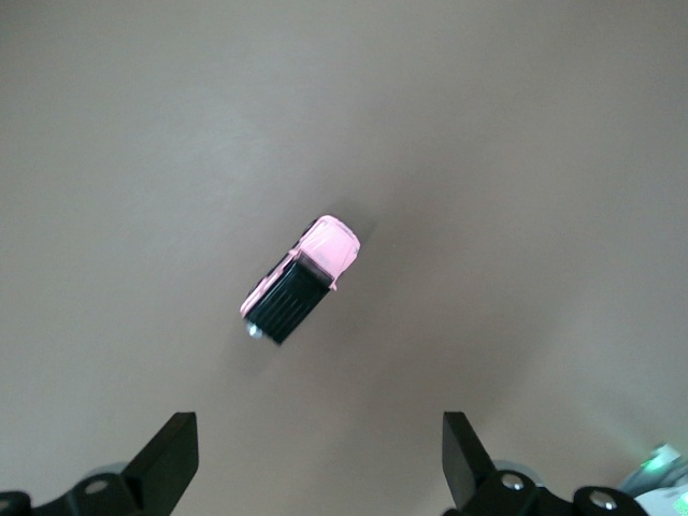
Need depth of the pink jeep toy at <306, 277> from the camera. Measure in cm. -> I'd say 37.3 cm.
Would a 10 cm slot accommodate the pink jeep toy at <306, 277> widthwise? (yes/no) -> Yes.
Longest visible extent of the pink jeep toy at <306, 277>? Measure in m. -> 0.136 m.
